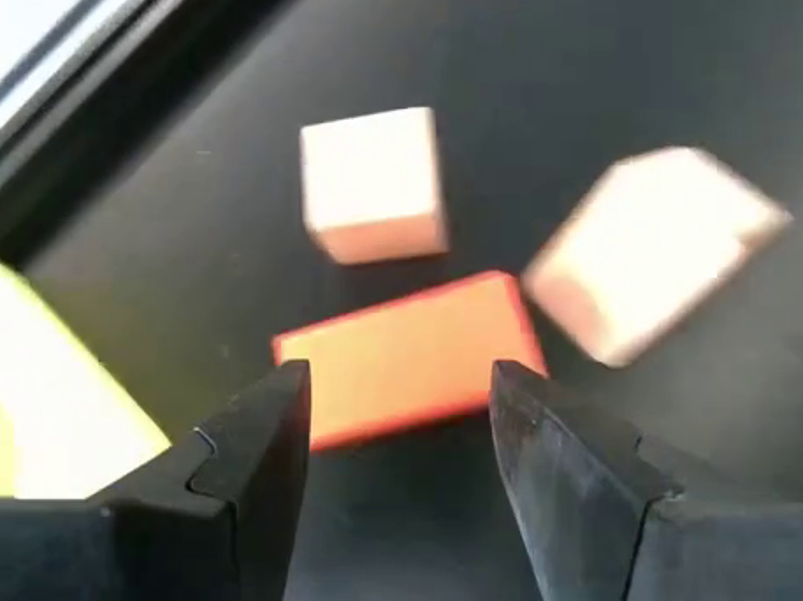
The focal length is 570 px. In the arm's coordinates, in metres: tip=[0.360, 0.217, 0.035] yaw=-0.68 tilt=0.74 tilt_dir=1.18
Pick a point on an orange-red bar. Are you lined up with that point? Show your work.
Orange-red bar: at (406, 364)
Going straight down, the gripper lands at: (423, 403)
Offset right in the picture ≈ -0.003 m
Offset up in the picture ≈ 0.009 m
Picture right, in the arm's axes = (cos(yaw), sin(yaw)) = (cos(-0.68), sin(-0.68)) = (0.778, -0.629)
Picture up, in the arm's axes = (-sin(yaw), cos(yaw)) = (0.629, 0.778)
Move = offset right · picture right + offset up · picture up = -0.003 · (0.778, -0.629) + 0.009 · (0.629, 0.778) = (0.003, 0.009) m
Target = tip + move = (0.360, 0.217) + (0.003, 0.009) = (0.363, 0.226) m
Distance to move = √(0.003² + 0.009²) = 0.009 m
Lined up (within 0.02 m)? 0.009 < 0.02, so yes
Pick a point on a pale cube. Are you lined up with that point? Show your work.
Pale cube: at (373, 183)
Going straight down, the gripper lands at: (423, 403)
Offset right in the picture ≈ -0.008 m
Offset up in the picture ≈ 0.049 m
Picture right, in the arm's axes = (cos(yaw), sin(yaw)) = (cos(-0.68), sin(-0.68)) = (0.778, -0.629)
Picture up, in the arm's axes = (-sin(yaw), cos(yaw)) = (0.629, 0.778)
Move = offset right · picture right + offset up · picture up = -0.008 · (0.778, -0.629) + 0.049 · (0.629, 0.778) = (0.025, 0.043) m
Target = tip + move = (0.360, 0.217) + (0.025, 0.043) = (0.385, 0.260) m
Distance to move = √(0.025² + 0.043²) = 0.050 m
Lined up (within 0.02 m)? 0.050 ≥ 0.02, so no
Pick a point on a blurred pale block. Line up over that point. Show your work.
Blurred pale block: at (651, 250)
Going straight down, the gripper lands at: (423, 403)
Offset right in the picture ≈ 0.052 m
Offset up in the picture ≈ 0.032 m
Picture right, in the arm's axes = (cos(yaw), sin(yaw)) = (cos(-0.68), sin(-0.68)) = (0.778, -0.629)
Picture up, in the arm's axes = (-sin(yaw), cos(yaw)) = (0.629, 0.778)
Move = offset right · picture right + offset up · picture up = 0.052 · (0.778, -0.629) + 0.032 · (0.629, 0.778) = (0.061, -0.008) m
Target = tip + move = (0.360, 0.217) + (0.061, -0.008) = (0.421, 0.209) m
Distance to move = √(0.061² + (-0.008)²) = 0.062 m
Lined up to begin with (within 0.02 m)? 0.062 ≥ 0.02, so no
